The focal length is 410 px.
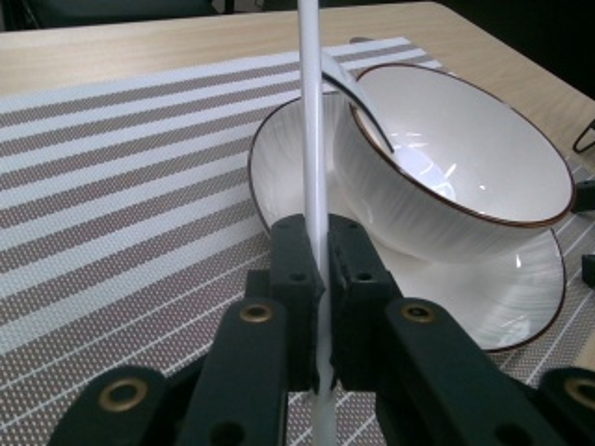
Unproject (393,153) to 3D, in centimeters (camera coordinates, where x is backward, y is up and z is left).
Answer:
(-19.9, 3.4, -4.6)

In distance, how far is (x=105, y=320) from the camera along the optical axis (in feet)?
0.528

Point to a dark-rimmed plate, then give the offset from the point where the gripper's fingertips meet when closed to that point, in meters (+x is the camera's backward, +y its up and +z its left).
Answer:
(512,307), offset (-0.100, -0.036, -0.107)

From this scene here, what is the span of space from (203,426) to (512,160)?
229 mm

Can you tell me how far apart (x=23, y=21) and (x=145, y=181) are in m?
0.687

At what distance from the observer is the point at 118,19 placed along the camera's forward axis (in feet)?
2.453

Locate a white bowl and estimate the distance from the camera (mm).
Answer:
(456,147), 242 mm

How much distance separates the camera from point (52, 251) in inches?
6.79

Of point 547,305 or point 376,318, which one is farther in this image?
point 547,305

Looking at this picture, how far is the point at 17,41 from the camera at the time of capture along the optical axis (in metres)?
0.256

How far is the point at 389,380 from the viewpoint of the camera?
76 millimetres

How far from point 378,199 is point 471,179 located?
0.305 ft

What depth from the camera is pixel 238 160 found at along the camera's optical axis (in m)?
0.246

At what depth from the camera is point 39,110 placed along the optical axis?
0.733 feet

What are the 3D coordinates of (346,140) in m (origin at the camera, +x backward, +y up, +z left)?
(-0.182, 0.037, -0.022)

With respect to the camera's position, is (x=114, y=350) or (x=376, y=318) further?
(x=114, y=350)

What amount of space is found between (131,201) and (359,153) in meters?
0.117

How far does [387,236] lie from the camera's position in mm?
189

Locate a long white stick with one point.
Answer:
(309, 112)
